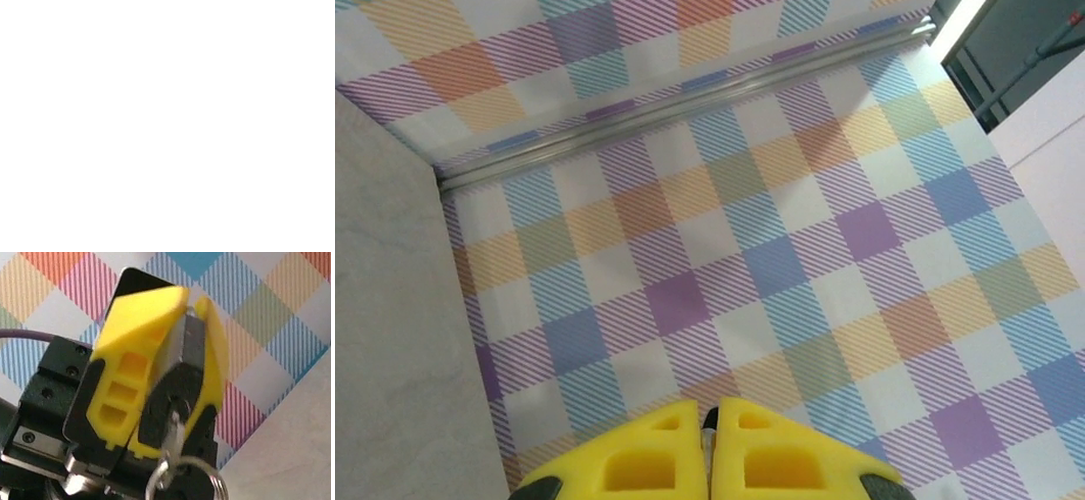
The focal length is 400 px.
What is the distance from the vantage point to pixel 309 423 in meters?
0.594

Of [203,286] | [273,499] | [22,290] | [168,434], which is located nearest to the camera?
[168,434]

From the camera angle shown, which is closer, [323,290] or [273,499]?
[273,499]

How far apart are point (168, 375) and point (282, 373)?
696mm

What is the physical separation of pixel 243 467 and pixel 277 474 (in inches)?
3.70

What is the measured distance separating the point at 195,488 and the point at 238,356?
591 millimetres

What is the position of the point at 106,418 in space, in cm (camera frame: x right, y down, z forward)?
(-2.3, 1.6, 15.6)

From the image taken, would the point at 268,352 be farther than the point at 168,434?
Yes

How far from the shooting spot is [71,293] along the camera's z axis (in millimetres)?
696

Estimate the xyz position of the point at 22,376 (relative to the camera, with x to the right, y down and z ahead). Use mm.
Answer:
(-249, 2, 686)

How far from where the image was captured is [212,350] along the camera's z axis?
0.468 feet

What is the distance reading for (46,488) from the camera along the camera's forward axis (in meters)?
0.231

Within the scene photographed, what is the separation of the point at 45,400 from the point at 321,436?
452 mm

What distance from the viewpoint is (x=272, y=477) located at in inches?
22.25

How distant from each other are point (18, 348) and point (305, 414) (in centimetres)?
48.1

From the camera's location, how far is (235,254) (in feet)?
2.443

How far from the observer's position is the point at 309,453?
53.7cm

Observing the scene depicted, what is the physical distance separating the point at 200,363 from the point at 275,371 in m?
0.686

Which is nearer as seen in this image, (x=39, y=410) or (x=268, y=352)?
(x=39, y=410)

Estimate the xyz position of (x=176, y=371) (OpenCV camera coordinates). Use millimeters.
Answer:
(3, -1, 107)

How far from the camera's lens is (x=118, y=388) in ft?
0.488

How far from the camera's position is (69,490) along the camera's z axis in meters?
0.204

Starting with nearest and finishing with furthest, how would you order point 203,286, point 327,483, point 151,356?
point 151,356 → point 327,483 → point 203,286
